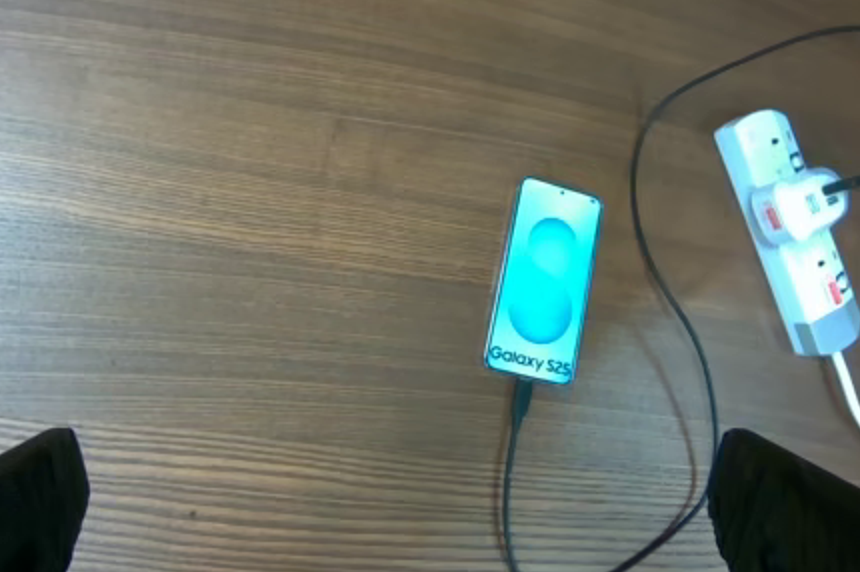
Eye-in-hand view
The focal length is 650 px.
[request] i wonder if the phone near (549, 259) is wider than 0.03 meters
(yes/no)
[reply] yes
[request] The phone near (549, 259) — real length, in m?
[reply] 0.14 meters
